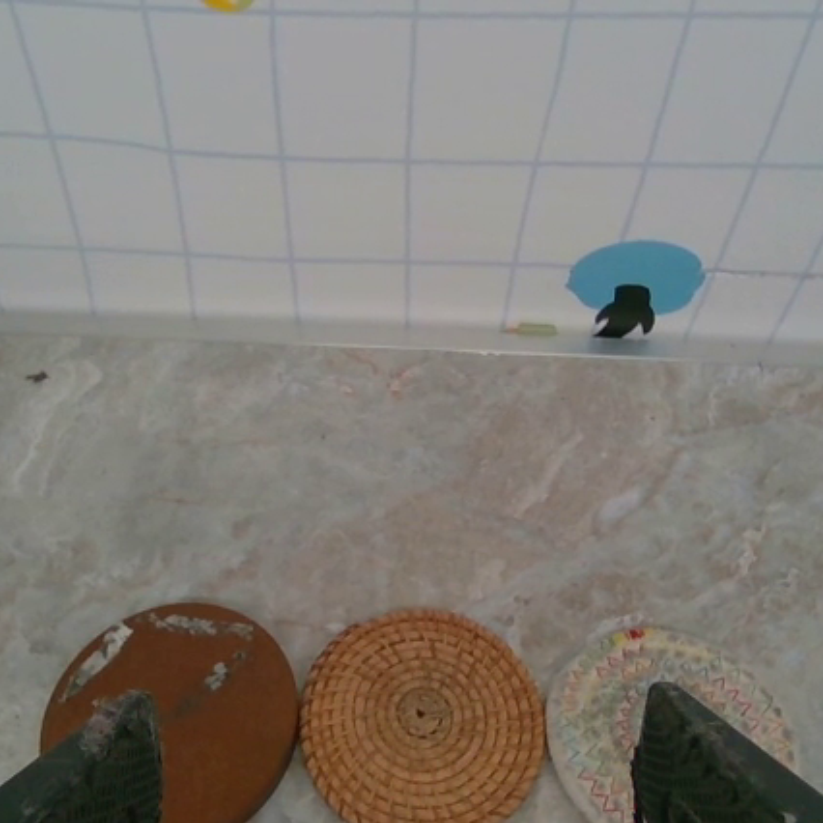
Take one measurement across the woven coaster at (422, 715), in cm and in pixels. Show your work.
True size ≈ 10.4 cm
Edge pixels: (302, 729), (543, 729)
Size in the image = 543 − 302 = 241 px
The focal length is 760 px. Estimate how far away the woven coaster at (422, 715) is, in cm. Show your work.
Distance from the camera = focal length × true size ÷ size in the image = 760 × 10.4 ÷ 241 = 32.8 cm
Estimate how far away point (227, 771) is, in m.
0.31
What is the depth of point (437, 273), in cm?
51.7
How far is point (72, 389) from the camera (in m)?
0.48
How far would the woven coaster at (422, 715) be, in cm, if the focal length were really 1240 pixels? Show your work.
Distance from the camera = focal length × true size ÷ size in the image = 1240 × 10.4 ÷ 241 = 53.5 cm
